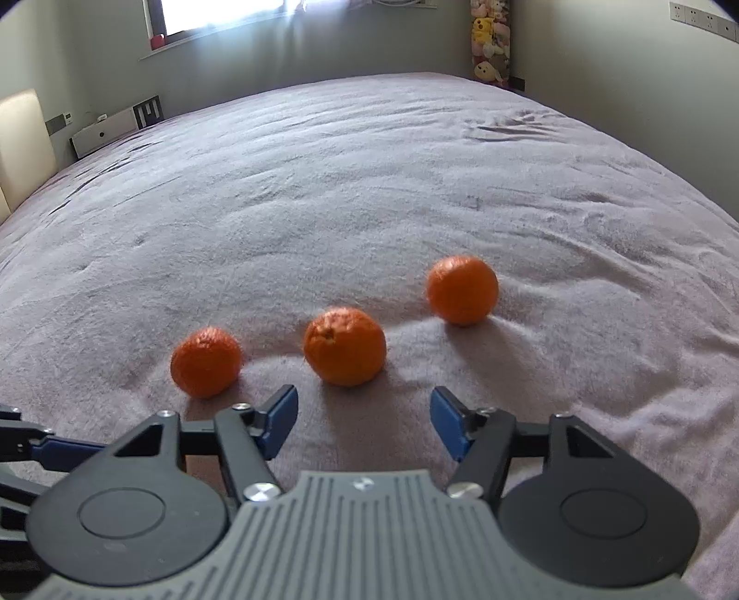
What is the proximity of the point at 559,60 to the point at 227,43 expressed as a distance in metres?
1.925

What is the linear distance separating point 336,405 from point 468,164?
362 mm

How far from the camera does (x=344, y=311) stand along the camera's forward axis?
195 mm

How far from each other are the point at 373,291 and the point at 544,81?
2.150 metres

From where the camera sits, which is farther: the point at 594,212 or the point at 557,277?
the point at 594,212

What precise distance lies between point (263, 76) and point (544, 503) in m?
2.259

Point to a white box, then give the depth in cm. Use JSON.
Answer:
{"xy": [110, 129], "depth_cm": 131.4}

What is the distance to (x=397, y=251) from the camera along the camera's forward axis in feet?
0.907

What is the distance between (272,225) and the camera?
332 mm

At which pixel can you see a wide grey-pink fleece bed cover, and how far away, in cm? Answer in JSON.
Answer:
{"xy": [369, 184], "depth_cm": 37.7}

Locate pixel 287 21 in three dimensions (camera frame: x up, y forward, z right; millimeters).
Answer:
(1712, 1472, -455)

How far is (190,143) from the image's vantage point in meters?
0.702

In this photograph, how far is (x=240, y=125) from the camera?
0.731m

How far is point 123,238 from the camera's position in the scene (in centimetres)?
38.3

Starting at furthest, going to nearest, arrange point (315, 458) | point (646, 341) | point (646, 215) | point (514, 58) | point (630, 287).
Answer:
1. point (514, 58)
2. point (646, 215)
3. point (630, 287)
4. point (646, 341)
5. point (315, 458)

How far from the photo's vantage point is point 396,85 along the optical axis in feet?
2.992

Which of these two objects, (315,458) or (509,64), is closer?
(315,458)

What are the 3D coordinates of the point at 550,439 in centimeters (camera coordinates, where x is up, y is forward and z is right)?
(-3.2, 7.3, 4.6)

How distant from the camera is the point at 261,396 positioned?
194 millimetres
